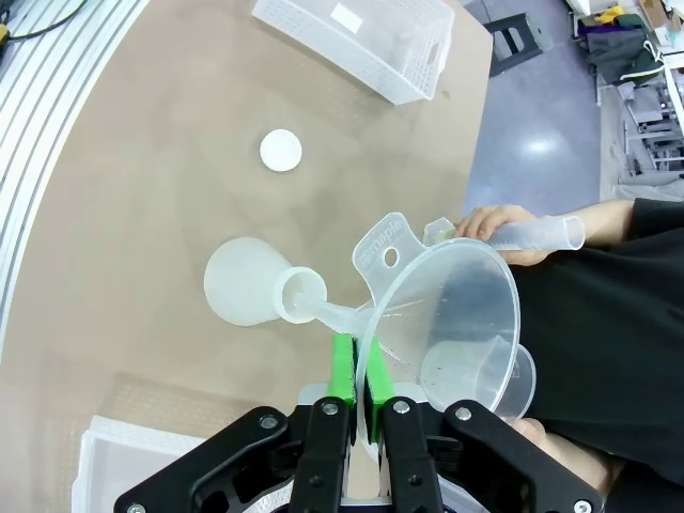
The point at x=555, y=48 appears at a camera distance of 2502 mm.
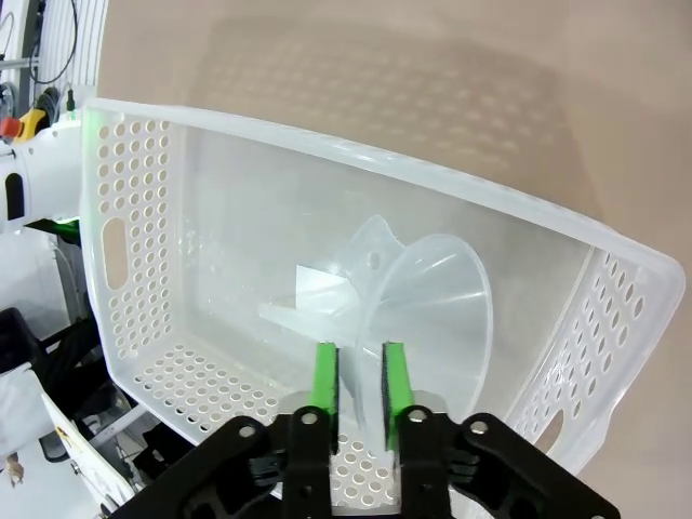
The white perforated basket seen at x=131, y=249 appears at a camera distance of 247 mm.
